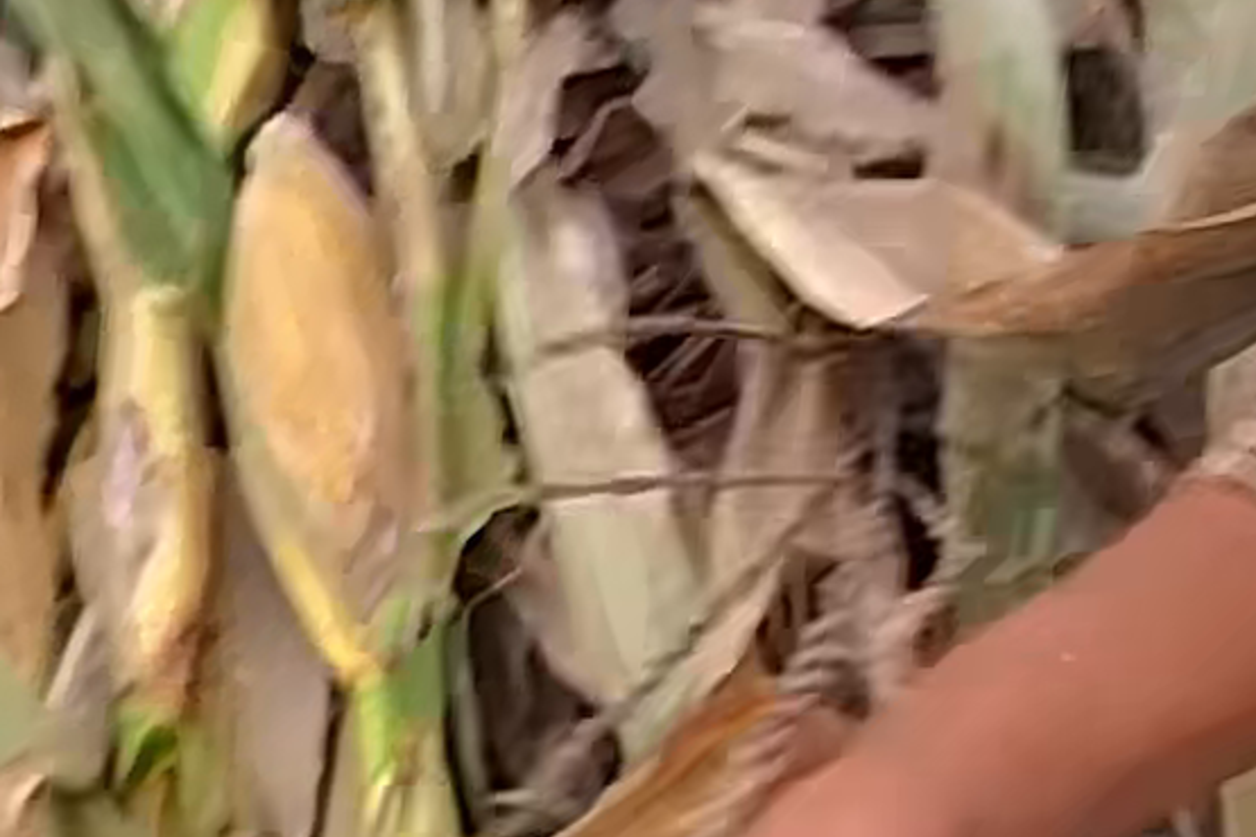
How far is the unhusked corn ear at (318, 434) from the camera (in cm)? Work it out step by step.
Opposite edges: (284, 115), (349, 685)
Physical size ≈ 20.2 cm
Size in pixels = √((349 - 284)² + (685 - 115)²) = 574 px
Focal length ≈ 1740 px
Depth = focal length × physical size / size in pixels = 1740 × 20.2 / 574 = 61.2 cm
